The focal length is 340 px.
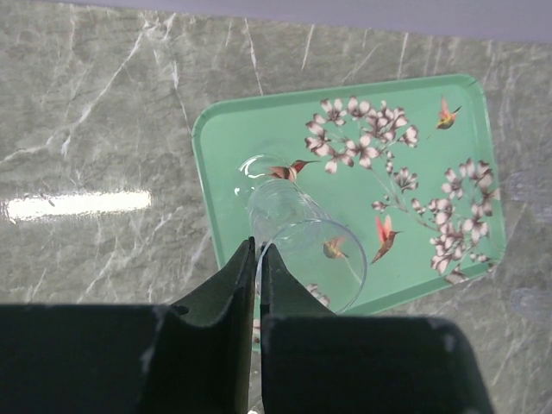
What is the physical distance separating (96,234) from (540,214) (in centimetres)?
69.1

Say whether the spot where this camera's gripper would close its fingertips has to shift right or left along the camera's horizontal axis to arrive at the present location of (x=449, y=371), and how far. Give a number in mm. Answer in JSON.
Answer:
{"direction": "right", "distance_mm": 22}

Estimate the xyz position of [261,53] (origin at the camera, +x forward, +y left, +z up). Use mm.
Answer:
(425, 17, 196)

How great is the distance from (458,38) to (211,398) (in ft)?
2.042

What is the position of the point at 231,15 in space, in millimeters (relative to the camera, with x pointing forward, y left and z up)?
(413, 53, 239)

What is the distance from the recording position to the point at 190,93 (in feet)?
1.312

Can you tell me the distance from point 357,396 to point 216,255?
386mm

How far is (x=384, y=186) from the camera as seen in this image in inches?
18.76

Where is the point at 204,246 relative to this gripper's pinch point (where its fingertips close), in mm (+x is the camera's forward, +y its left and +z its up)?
(259, 79, -27)

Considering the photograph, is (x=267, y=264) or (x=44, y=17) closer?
(x=267, y=264)

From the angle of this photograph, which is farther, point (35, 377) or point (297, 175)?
point (297, 175)

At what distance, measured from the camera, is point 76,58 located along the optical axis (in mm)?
363

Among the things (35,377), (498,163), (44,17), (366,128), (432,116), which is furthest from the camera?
(498,163)

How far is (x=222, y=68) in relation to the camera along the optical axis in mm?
411

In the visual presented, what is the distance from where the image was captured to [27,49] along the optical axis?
0.350 m

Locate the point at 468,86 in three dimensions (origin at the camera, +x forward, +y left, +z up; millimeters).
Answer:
(514, -298, 188)

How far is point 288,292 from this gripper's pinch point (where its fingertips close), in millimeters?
61

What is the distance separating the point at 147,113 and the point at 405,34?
38.2 cm

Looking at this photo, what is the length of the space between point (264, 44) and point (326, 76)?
9.2 centimetres

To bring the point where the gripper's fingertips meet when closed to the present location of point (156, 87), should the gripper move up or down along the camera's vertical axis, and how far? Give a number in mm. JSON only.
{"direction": "up", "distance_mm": 158}

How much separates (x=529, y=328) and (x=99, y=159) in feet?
2.349

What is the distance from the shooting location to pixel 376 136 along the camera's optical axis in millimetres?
471

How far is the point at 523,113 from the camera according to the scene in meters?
0.563

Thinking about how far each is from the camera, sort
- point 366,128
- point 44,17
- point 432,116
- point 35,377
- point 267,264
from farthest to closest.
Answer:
point 432,116, point 366,128, point 44,17, point 267,264, point 35,377

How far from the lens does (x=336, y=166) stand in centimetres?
45.4

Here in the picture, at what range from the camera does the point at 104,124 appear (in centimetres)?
37.3

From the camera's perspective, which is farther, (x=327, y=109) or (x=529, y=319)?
(x=529, y=319)
